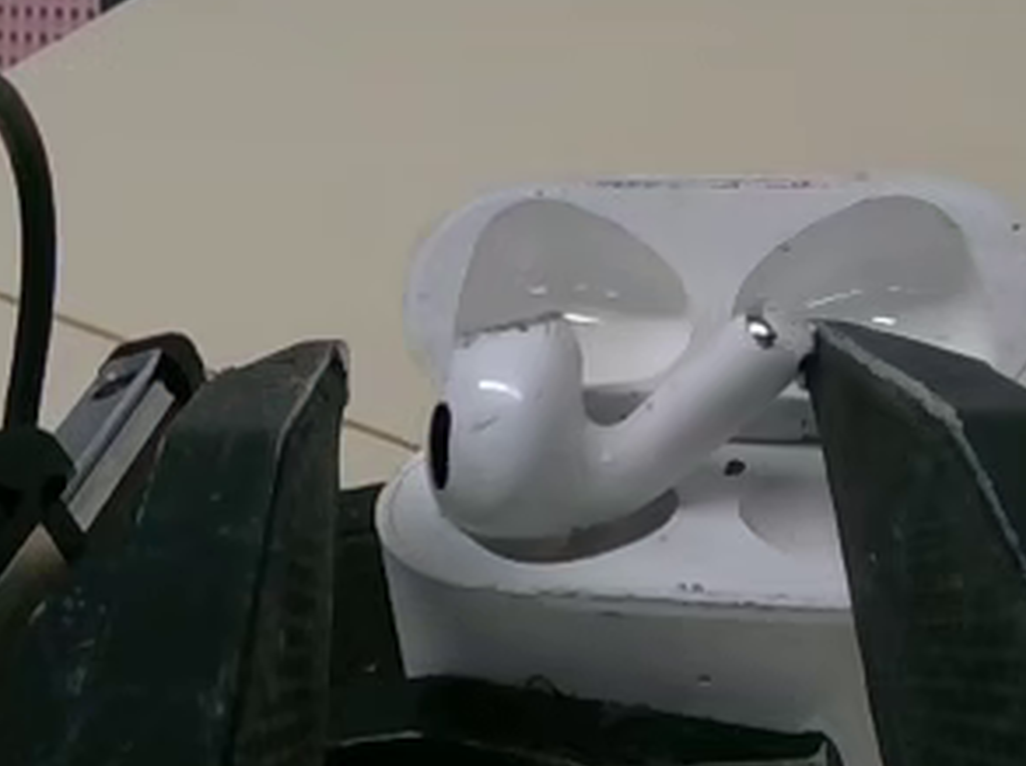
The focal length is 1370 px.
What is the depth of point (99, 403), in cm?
16.3
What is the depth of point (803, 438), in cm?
10.9
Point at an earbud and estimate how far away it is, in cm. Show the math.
Location: (523, 466)
Endpoints: (430, 435), (749, 420)
Size in pixels = √((749 - 430)² + (435 - 420)²) = 319 px
Actual size ≈ 2.5 cm
Distance from the camera = focal length × actual size / size in pixels = 1370 × 2.5 / 319 = 10.7 cm
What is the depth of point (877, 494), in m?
0.08
